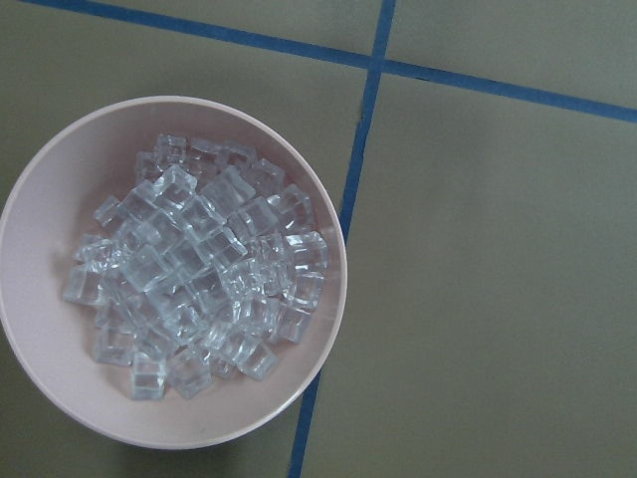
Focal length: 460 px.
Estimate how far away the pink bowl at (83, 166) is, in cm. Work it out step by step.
True span ≈ 20.0 cm
Opposite edges: (173, 97), (173, 448)
Apparent span = 448 - 97 = 351 px
Depth = focal length · true span / apparent span = 460 · 20.0 / 351 = 26.2 cm
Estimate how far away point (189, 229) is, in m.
0.298
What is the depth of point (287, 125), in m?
0.352
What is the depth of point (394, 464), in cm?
36.4
